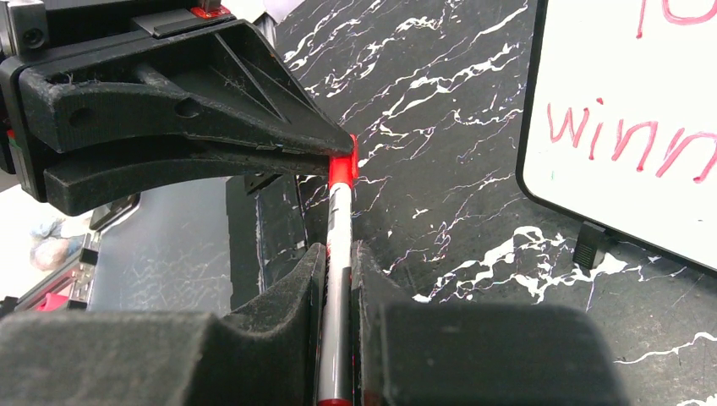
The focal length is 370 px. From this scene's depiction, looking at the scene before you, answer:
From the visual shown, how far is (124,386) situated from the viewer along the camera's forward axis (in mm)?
29

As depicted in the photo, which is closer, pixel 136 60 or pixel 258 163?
pixel 136 60

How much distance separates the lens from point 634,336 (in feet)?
0.728

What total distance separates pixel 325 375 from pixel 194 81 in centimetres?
12.7

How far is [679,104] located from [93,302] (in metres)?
0.824

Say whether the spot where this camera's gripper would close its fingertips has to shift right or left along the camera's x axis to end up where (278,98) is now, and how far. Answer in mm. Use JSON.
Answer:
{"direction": "left", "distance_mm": 30}

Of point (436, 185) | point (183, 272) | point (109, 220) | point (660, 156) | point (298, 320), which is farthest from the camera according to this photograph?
point (109, 220)

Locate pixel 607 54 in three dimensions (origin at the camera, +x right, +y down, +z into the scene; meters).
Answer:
(0.128, -0.079, 0.187)

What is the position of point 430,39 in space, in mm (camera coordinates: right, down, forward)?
(84, -196, 427)

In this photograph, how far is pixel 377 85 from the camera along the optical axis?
17.62 inches

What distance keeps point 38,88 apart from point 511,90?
33.9 cm

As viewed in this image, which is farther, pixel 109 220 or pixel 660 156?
pixel 109 220

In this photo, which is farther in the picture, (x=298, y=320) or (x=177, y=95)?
(x=177, y=95)

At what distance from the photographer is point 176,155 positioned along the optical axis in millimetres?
152

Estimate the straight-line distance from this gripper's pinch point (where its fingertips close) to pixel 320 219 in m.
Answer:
0.263

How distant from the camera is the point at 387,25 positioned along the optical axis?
1.586 ft

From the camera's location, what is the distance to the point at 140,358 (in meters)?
0.031

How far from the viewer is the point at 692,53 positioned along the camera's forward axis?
16.2 centimetres

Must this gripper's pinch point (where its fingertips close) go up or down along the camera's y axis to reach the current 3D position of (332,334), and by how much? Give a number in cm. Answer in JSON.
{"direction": "down", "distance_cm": 2.0}

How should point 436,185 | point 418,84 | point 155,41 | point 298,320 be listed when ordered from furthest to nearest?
point 418,84 > point 436,185 > point 155,41 > point 298,320

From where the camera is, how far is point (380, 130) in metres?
0.413

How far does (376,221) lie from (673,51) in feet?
0.825

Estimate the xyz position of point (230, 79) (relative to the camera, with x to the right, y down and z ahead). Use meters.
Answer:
(-0.058, -0.057, 0.164)

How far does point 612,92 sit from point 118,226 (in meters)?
0.811

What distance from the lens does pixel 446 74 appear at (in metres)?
0.392

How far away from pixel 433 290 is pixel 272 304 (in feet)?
0.789

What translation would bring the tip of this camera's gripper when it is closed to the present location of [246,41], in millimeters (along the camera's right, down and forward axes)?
(-45, -96, 23)
